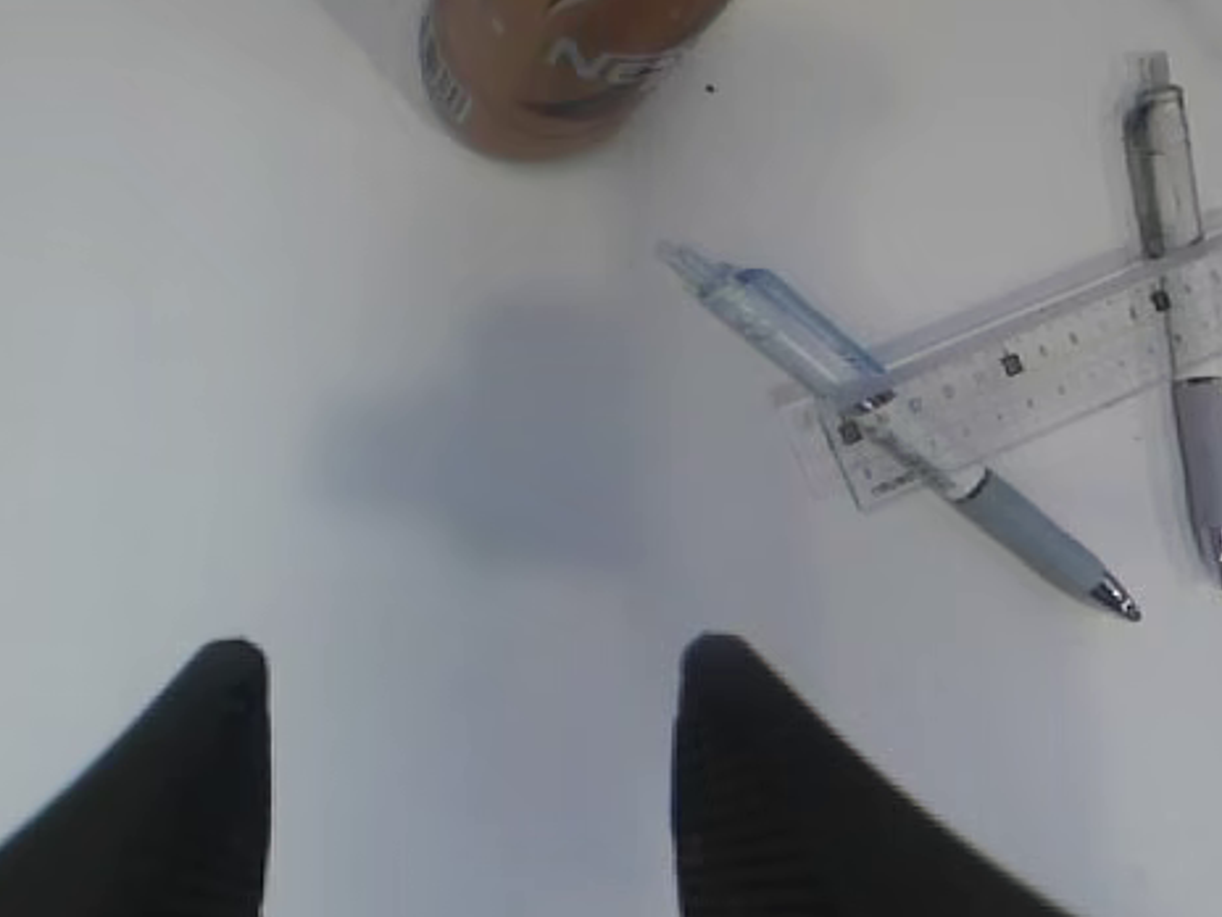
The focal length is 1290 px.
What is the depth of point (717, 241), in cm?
33.4
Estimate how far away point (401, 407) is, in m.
0.307
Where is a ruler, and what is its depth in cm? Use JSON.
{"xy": [1078, 341], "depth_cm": 33.9}
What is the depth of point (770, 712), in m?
0.101
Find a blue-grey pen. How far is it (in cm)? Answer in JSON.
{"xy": [751, 301], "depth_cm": 32.2}
